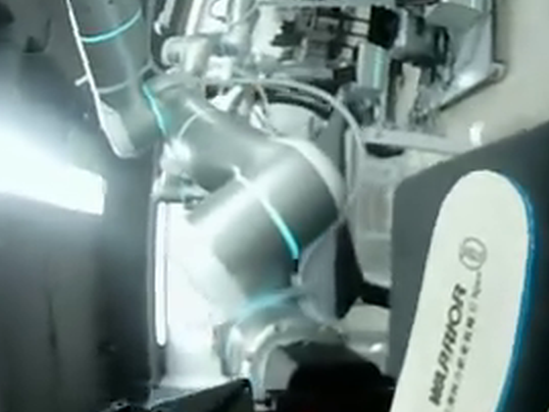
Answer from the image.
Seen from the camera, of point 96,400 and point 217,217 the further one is point 96,400.
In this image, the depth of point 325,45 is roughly 3.98 metres.
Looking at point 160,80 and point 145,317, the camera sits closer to point 160,80.
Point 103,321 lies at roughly 5.02 metres from the camera.
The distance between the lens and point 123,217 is 5.18 metres.
